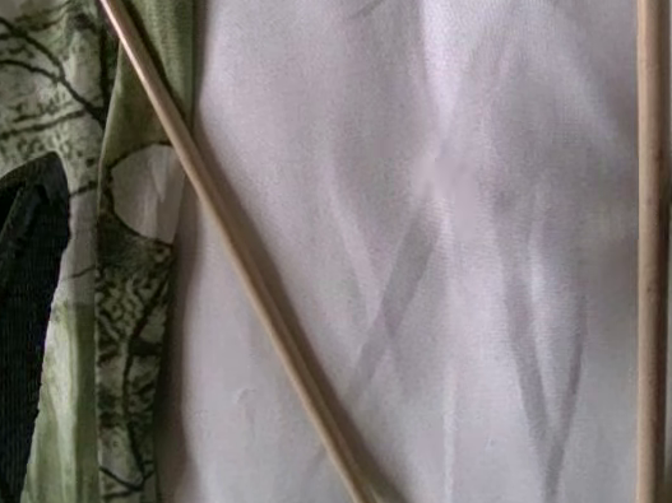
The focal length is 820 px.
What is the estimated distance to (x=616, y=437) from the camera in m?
0.133

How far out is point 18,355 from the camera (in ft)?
0.308

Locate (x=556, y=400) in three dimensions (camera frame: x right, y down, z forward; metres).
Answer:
(0.036, 0.024, 0.135)

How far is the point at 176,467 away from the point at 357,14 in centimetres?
11.9

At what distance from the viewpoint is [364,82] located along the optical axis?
14.0cm

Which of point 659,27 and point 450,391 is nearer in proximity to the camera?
point 659,27

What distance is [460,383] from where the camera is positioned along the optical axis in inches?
5.70

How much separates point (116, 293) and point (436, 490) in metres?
0.083

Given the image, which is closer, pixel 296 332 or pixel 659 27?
pixel 659 27

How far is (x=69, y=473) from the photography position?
0.208m

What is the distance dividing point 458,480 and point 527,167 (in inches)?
2.37

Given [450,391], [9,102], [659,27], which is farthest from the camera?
[9,102]

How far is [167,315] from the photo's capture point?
0.187m

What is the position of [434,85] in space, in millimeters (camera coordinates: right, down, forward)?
(16, -27, 132)

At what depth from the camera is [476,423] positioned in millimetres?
145

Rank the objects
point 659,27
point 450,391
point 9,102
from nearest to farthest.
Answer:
point 659,27 → point 450,391 → point 9,102

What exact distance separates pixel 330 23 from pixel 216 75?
0.031 metres

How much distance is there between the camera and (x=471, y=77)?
0.128 m

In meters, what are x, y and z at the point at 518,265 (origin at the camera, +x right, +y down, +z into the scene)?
(0.029, 0.002, 0.132)

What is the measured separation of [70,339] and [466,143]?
10.9 centimetres

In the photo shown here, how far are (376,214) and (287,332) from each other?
1.42 inches

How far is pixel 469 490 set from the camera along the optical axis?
150 millimetres
